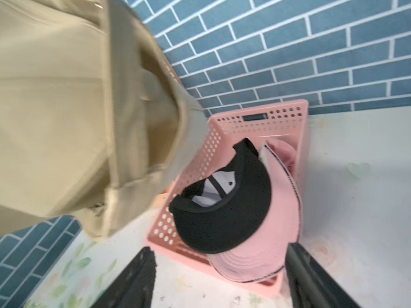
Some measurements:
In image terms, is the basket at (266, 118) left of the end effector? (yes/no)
No.
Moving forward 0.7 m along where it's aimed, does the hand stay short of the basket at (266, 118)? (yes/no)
No.
